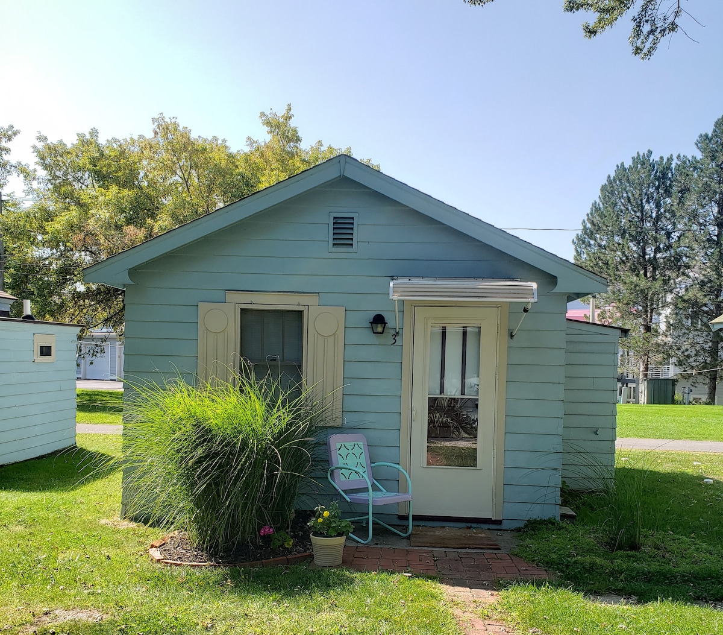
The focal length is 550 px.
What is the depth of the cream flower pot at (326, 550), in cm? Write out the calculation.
Endpoints: (310, 539), (345, 539)
True size ≈ 26.8 cm
Size in the image = 345 − 310 = 35 px
Depth = focal length × true size ÷ size in the image = 550 × 26.8 ÷ 35 = 421.1 cm
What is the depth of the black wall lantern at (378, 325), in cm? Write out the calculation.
Endpoints: (378, 313), (378, 334)
True size ≈ 20.7 cm
Size in the image = 334 − 313 = 21 px
Depth = focal length × true size ÷ size in the image = 550 × 20.7 ÷ 21 = 542.1 cm
